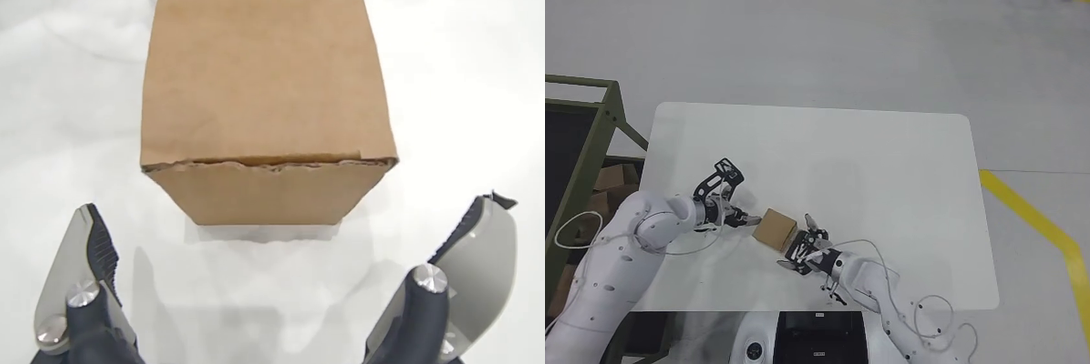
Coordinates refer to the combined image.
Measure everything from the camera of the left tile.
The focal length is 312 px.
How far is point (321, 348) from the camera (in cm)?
15.4
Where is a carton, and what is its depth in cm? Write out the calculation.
Position in the image: (263, 83)
Endpoints: (142, 103), (386, 102)
Apparent size = sqrt((386 - 142)**2 + (103 - 102)**2) = 244 px
Physical size ~ 8.0 cm
Distance = focal length * physical size / apparent size = 312 * 8.0 / 244 = 10.2 cm
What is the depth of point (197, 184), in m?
0.112
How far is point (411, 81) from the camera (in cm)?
20.4
